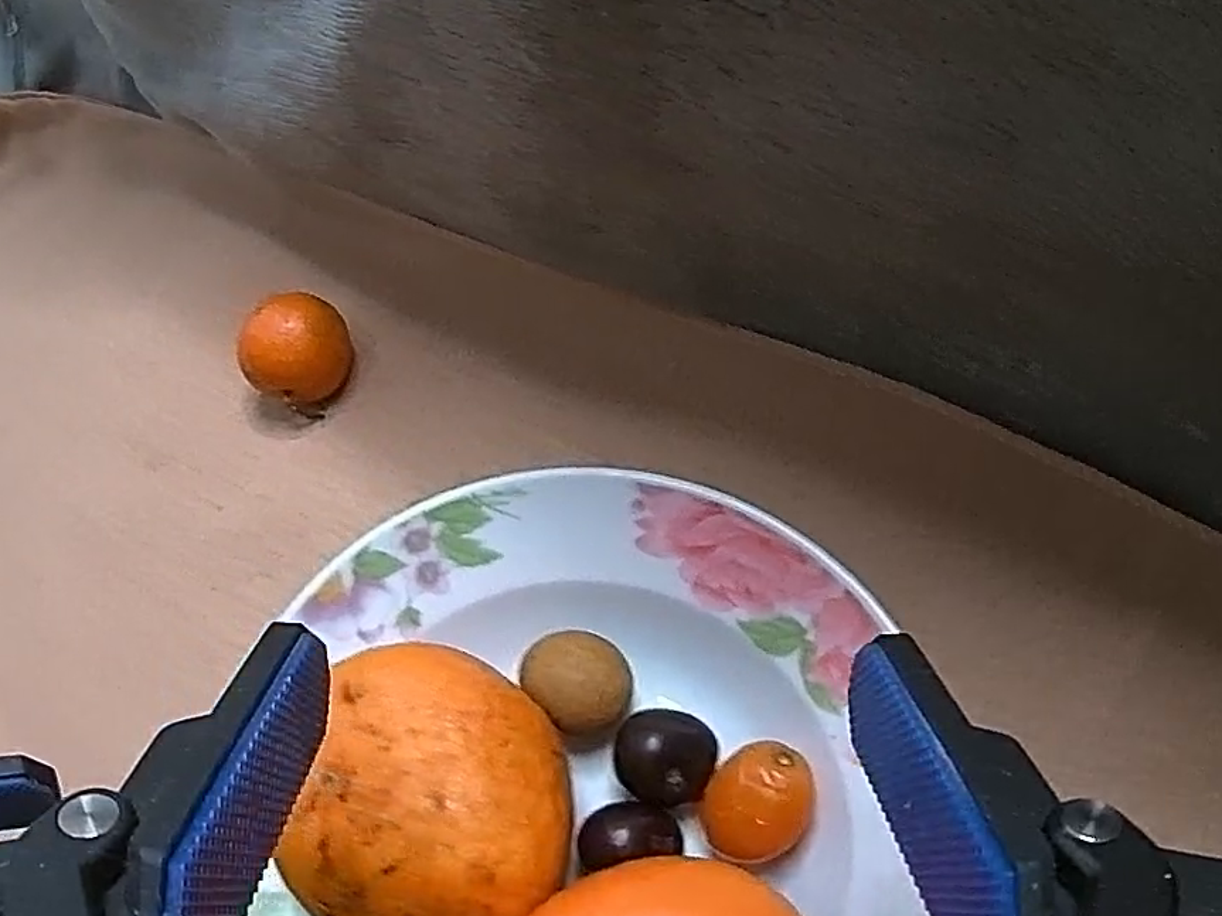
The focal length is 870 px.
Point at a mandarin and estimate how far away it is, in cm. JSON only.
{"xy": [295, 347], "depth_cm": 25.3}
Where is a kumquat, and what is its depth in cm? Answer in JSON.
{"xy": [758, 804], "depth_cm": 16.6}
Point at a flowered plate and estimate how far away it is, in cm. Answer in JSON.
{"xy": [720, 541], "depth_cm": 19.2}
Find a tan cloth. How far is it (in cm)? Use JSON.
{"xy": [82, 513], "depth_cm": 28.8}
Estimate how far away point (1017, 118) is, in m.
0.114
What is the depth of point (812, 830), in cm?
17.0
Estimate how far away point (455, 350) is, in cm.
26.6
